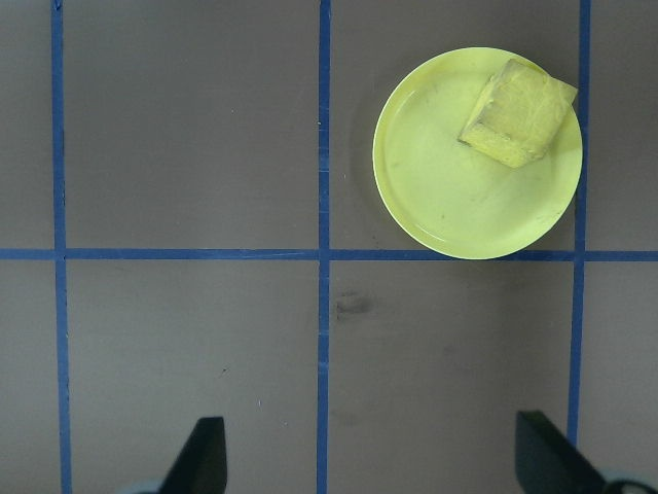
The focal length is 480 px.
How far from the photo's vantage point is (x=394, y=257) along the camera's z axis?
0.442 metres

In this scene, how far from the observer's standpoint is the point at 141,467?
45.2 cm

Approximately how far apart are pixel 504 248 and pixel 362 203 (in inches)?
5.32

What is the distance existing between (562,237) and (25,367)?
51.8cm

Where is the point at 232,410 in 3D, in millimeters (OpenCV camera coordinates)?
(-95, 155, 450)

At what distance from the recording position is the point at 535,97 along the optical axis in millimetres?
378

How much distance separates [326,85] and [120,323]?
11.44 inches

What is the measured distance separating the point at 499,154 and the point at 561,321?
0.552 ft

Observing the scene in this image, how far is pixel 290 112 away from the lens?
43.3cm

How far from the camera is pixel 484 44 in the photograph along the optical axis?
1.412 feet

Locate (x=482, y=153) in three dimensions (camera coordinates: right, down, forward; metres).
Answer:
(0.137, -0.084, 0.434)

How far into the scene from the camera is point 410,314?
0.445 metres

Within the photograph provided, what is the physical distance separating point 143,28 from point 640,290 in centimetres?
51.7

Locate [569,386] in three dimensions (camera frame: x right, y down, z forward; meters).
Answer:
(0.224, 0.133, 0.451)

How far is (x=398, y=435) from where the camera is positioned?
1.484 feet

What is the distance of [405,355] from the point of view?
0.448 metres

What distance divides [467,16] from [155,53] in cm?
28.3

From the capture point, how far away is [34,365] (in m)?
0.445
